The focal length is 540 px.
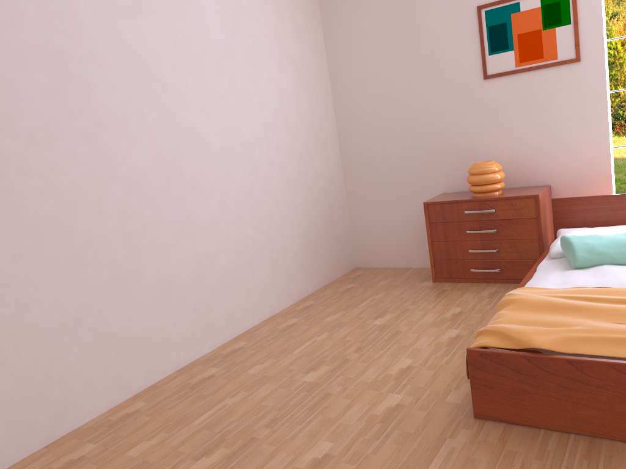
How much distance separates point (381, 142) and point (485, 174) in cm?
103

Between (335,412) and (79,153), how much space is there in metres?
1.76

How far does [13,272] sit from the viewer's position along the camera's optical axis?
2402 millimetres

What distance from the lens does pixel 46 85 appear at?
2.56 m

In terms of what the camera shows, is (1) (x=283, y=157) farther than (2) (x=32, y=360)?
Yes

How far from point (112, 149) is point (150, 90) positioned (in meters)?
0.45

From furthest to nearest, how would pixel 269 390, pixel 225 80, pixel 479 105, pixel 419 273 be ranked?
pixel 419 273 > pixel 479 105 > pixel 225 80 > pixel 269 390

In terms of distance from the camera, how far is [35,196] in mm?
2495

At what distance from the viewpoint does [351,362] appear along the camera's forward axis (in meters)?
2.90

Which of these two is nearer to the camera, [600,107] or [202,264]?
[202,264]

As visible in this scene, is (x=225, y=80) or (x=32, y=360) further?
(x=225, y=80)

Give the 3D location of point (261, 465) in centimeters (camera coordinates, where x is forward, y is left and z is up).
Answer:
(208, 20, -89)

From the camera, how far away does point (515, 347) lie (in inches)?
81.8

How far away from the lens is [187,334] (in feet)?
10.6

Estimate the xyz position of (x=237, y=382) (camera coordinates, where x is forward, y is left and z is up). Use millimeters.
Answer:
(2868, 399, -784)

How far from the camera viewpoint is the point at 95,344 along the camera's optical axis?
272cm

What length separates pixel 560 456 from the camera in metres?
1.87

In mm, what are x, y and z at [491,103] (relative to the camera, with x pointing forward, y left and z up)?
(4002, -1320, 968)

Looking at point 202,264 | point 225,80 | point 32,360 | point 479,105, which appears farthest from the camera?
point 479,105

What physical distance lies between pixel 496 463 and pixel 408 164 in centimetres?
292

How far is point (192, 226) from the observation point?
330cm

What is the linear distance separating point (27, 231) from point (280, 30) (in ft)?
8.15

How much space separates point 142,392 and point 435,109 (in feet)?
9.62
